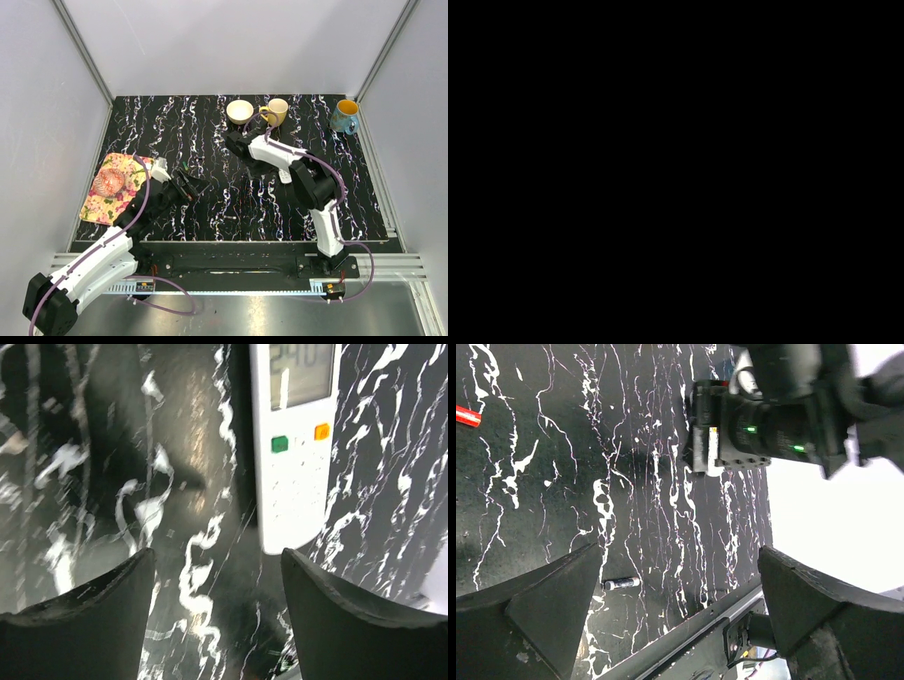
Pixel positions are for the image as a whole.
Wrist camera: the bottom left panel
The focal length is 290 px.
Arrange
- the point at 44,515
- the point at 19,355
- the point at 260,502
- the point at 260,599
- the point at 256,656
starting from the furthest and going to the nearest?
the point at 256,656 > the point at 260,599 > the point at 260,502 > the point at 44,515 > the point at 19,355

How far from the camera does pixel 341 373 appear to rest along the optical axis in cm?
17.7

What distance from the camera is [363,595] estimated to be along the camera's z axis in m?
0.086

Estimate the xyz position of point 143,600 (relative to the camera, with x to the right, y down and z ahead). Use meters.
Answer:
(-0.034, 0.038, 0.123)

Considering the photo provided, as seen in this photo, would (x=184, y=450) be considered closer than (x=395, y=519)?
Yes

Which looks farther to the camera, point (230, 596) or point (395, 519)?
point (395, 519)

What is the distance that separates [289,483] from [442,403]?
0.174 m

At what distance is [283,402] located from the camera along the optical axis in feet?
0.508

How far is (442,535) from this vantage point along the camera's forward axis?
0.403m

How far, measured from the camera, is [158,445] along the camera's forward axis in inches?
5.52

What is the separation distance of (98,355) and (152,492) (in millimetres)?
64

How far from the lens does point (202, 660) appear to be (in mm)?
245

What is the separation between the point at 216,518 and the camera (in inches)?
7.07

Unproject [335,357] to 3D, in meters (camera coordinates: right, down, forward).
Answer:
(0.062, -0.087, 0.165)

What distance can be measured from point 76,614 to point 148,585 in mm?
65

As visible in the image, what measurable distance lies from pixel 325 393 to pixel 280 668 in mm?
301

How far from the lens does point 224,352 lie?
0.136 meters

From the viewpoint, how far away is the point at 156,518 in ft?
0.519

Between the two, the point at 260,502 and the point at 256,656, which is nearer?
the point at 260,502

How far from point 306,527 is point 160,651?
5.49 inches

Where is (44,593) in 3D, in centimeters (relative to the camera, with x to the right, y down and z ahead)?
(-9.0, 4.1, 14.5)

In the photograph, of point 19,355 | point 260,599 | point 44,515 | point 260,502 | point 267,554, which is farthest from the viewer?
point 260,599

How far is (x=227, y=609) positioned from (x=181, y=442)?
0.464ft
